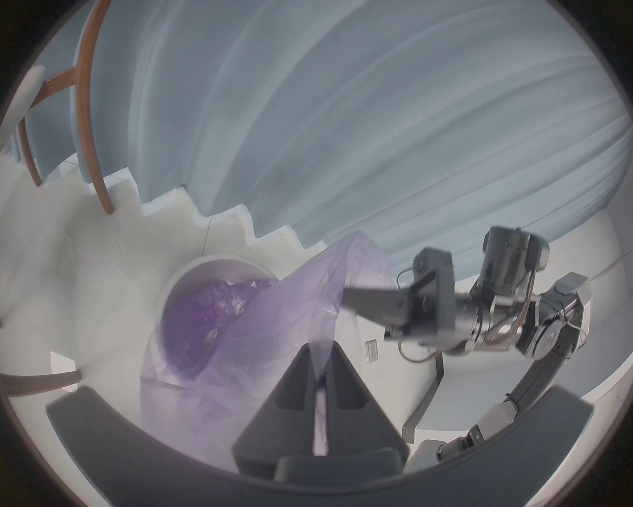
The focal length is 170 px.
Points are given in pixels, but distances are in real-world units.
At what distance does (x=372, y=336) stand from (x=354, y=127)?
3.092 ft

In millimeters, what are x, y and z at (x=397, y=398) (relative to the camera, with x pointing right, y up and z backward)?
(518, -924, -832)

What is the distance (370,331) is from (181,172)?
1061 mm

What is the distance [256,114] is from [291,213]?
0.854ft

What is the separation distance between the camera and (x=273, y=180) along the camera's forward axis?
0.45m

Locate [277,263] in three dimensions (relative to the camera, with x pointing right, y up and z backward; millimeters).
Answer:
(-143, -34, -617)

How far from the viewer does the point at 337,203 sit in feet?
1.78

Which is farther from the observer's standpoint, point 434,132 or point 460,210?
point 460,210

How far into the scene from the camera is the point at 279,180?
1.416ft

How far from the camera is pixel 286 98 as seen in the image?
0.711 ft

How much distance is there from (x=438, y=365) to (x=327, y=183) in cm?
229.3

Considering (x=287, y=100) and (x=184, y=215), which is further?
(x=184, y=215)

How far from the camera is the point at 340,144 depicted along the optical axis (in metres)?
0.31

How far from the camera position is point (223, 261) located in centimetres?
26.6

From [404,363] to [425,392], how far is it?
64.0 centimetres

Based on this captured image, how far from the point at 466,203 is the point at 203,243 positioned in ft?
2.80

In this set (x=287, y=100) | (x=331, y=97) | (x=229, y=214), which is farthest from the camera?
(x=229, y=214)

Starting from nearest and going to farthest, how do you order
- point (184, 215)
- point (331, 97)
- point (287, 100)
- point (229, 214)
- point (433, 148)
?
1. point (287, 100)
2. point (331, 97)
3. point (433, 148)
4. point (184, 215)
5. point (229, 214)

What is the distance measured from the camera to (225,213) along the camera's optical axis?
20.85 inches

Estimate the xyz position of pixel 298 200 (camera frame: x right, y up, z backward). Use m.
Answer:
(-0.046, 0.131, -0.407)

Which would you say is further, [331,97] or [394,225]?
[394,225]

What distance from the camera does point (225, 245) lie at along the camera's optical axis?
1.637 ft

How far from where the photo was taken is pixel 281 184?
432mm
